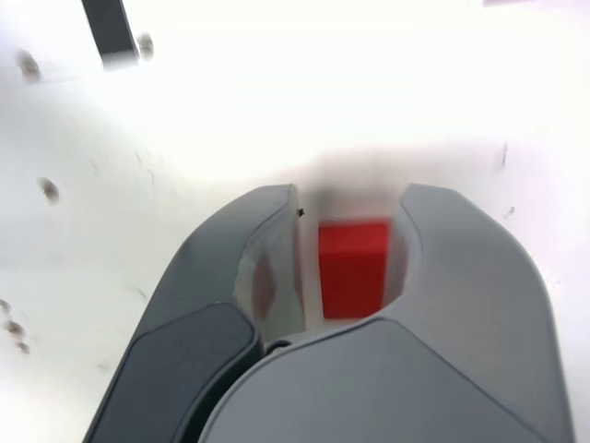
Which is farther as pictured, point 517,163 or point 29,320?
point 29,320

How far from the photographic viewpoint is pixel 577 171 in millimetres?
189

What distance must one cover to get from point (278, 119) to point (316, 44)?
4.0 cm

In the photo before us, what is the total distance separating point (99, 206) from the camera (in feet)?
0.702

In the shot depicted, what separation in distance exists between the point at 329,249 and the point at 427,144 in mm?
76

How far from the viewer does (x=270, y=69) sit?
0.179 metres

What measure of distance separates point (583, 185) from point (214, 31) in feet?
0.682

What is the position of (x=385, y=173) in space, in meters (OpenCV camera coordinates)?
(0.051, -0.026, 0.196)

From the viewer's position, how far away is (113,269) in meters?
0.230

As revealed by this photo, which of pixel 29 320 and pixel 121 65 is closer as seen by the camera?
pixel 121 65

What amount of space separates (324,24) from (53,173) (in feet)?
0.564

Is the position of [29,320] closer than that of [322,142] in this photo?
No

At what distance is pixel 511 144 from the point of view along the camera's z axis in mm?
186

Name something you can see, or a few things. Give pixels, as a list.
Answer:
- red cube (353, 269)

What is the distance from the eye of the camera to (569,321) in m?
0.224

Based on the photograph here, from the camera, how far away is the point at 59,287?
23.9 cm

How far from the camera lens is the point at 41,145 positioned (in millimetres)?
201

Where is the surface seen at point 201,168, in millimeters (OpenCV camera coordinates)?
(-51, -30, 201)
